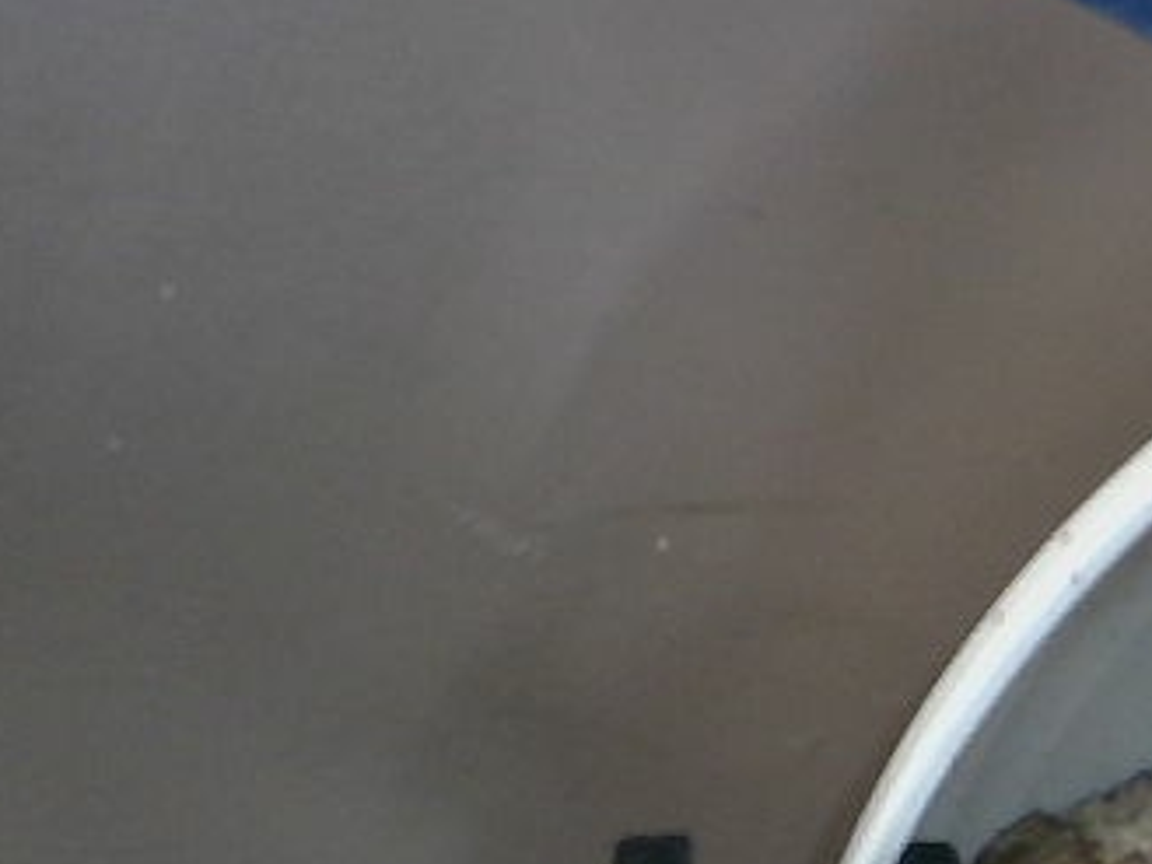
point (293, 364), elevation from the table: 0.0 inches.
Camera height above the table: 5.7 inches.
